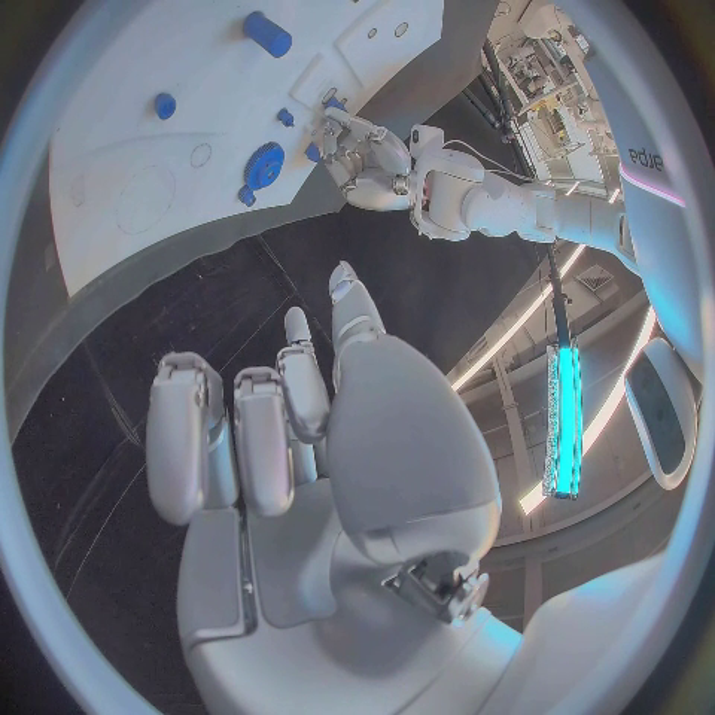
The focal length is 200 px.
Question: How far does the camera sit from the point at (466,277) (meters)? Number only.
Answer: 1.097

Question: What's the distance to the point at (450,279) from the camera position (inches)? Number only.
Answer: 43.0

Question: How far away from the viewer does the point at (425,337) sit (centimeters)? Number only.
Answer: 122.2

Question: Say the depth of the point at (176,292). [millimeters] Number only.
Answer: 537

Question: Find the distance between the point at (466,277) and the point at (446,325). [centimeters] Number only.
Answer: 28.0

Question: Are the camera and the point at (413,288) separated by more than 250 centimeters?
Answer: No

